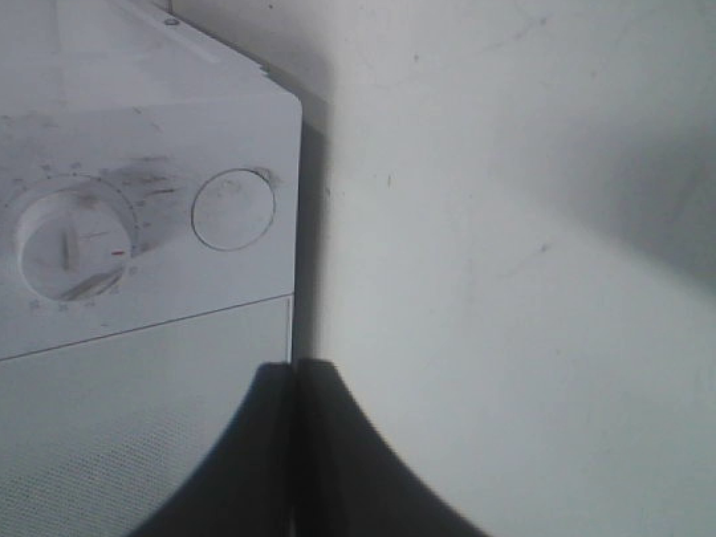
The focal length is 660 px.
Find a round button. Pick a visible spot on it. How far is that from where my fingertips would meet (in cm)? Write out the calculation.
Where the fingertips would meet: at (293, 410), depth ≈ 12.0 cm
Round button: at (234, 204), depth ≈ 26.2 cm
Ahead = object depth - fingertip depth = 26.2 - 12.0 = 14.2 cm
Right of the fingertips ≈ -2.3 cm
Down from the fingertips ≈ -4.4 cm
Distance = √(ahead² + right² + down²) = √(14.2² + (-2.3)² + (-4.4)²) = 15.0 cm
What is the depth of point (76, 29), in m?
0.354
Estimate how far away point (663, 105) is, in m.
0.140
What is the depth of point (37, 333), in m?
0.250
